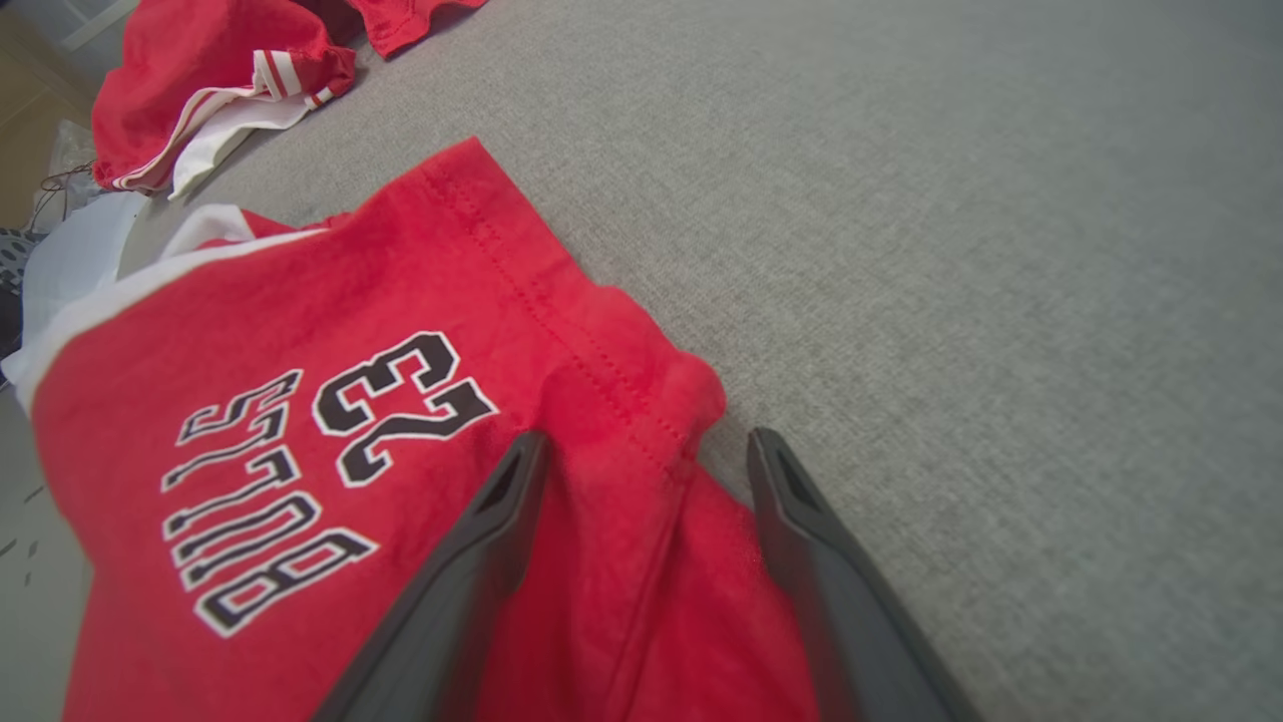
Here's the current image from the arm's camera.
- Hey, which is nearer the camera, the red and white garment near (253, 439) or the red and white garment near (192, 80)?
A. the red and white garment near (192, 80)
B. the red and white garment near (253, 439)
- B.
